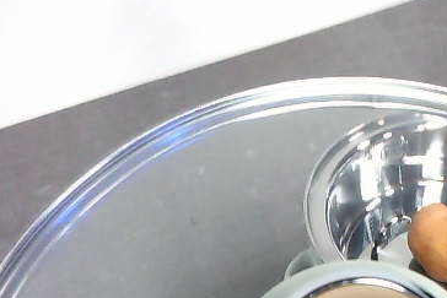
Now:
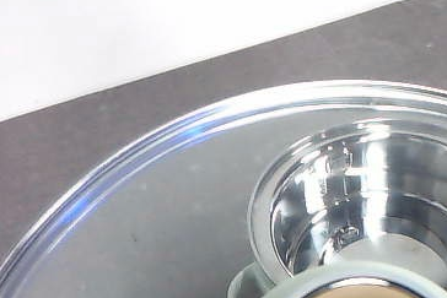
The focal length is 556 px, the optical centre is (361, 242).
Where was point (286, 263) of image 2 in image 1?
[340, 249]
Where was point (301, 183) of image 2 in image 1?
[357, 170]
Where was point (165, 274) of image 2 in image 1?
[222, 257]
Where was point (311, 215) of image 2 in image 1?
[366, 202]
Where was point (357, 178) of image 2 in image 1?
[413, 167]
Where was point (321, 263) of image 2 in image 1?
[373, 251]
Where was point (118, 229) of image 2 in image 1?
[178, 213]
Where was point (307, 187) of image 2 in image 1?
[363, 174]
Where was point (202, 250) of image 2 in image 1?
[257, 235]
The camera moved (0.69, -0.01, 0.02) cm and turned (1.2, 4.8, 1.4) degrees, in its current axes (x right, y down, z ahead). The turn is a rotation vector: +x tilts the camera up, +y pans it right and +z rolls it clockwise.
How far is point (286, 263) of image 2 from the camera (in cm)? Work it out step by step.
In image 1: (340, 249)
Lens distortion: small
Without the rotation = (340, 249) rotated by (-1.2, -4.8, -1.4) degrees = (293, 262)
Shift in x = 293 - 286 = 7 px, too small to triangulate
Estimated depth ~ 48.8 cm
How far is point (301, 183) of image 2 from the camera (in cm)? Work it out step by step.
In image 1: (357, 170)
Lens distortion: small
Without the rotation = (357, 170) rotated by (-1.2, -4.8, -1.4) degrees = (309, 182)
Shift in x = 309 - 301 = 8 px, too small to triangulate
Estimated depth ~ 50.6 cm
